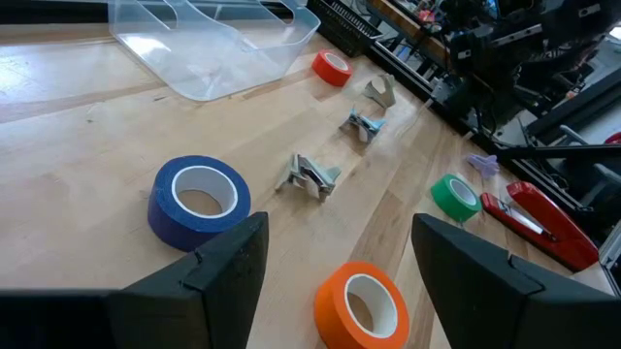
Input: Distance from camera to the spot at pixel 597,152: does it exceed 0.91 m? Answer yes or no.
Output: No.
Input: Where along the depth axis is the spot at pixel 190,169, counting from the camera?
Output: 0.211 m.
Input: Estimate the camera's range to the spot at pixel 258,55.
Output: 0.317 m.
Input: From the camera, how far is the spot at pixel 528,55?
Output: 0.467 m.
